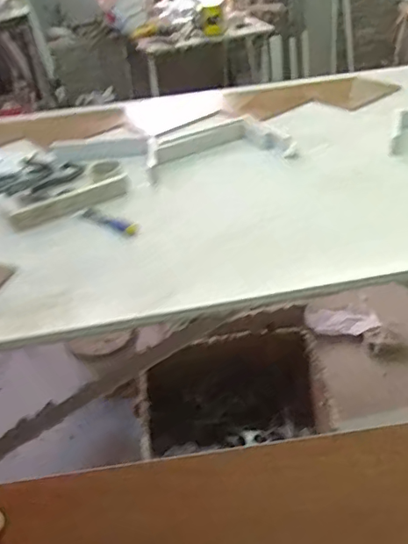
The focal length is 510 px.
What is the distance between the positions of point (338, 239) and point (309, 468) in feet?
2.817

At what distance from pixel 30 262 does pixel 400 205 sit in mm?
876

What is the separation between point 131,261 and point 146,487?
2.488ft

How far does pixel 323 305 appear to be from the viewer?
2.220m

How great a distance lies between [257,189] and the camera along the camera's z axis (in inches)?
51.22

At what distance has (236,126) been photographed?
1553 millimetres

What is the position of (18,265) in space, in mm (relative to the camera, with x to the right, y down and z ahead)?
(-402, -14, 1108)

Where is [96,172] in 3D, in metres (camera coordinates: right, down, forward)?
(-0.301, -0.279, 1.448)

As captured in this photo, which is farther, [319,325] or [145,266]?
[319,325]

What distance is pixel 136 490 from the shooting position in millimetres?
370

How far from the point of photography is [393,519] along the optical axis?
1.203ft

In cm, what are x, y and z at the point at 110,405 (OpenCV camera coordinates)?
(-33.4, 47.6, 180.5)

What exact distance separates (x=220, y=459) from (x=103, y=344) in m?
1.479

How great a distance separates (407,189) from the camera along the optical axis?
1300mm

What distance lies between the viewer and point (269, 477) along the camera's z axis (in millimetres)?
366

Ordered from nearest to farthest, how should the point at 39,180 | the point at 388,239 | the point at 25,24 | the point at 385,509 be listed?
the point at 385,509
the point at 388,239
the point at 39,180
the point at 25,24

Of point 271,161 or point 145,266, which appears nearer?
point 145,266

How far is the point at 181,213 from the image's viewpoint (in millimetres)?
1207

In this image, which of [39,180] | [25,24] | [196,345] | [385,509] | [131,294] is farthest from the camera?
[25,24]

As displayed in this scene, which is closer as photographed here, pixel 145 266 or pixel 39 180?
pixel 145 266

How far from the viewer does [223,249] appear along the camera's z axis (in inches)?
41.38

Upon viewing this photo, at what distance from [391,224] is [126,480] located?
101.5cm

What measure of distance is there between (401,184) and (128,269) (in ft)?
2.400
